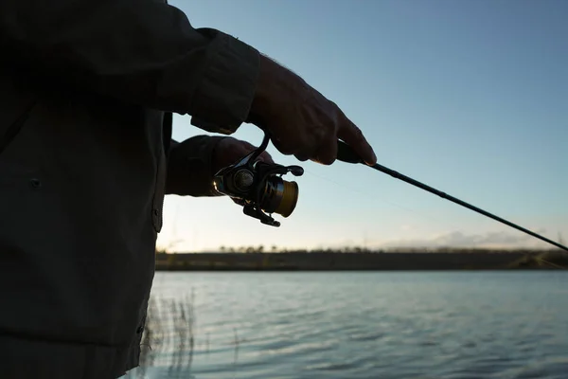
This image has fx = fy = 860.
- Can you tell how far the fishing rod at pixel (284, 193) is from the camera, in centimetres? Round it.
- Looks like 115 cm.
